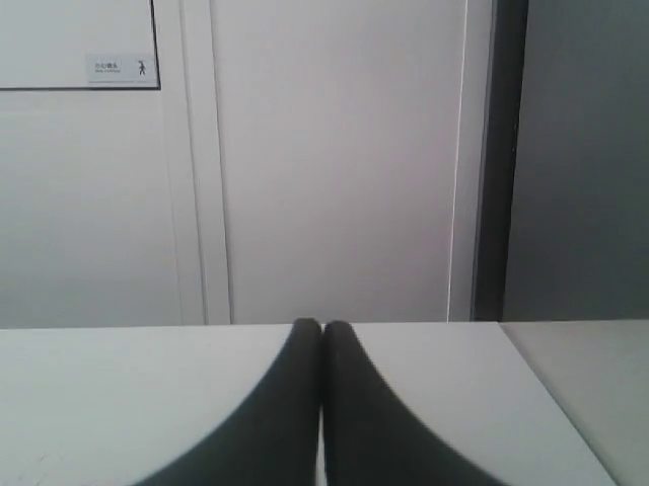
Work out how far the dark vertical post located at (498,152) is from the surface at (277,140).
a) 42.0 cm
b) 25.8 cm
a
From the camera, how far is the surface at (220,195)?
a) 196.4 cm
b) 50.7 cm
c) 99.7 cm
c
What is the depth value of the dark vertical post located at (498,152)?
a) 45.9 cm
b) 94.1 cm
b
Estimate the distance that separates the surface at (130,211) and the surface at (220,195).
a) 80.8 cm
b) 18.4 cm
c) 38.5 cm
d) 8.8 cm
b
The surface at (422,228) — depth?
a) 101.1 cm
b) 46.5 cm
a
